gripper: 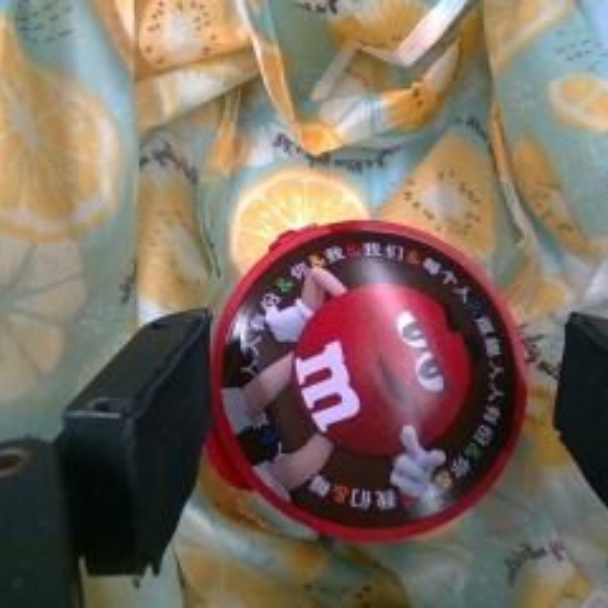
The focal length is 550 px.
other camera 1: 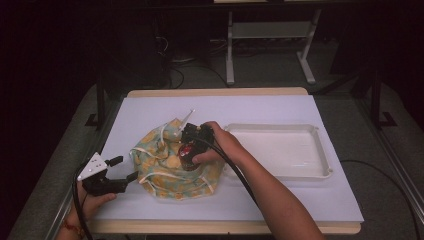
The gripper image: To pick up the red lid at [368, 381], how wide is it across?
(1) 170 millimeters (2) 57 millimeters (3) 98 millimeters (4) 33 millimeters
(2)
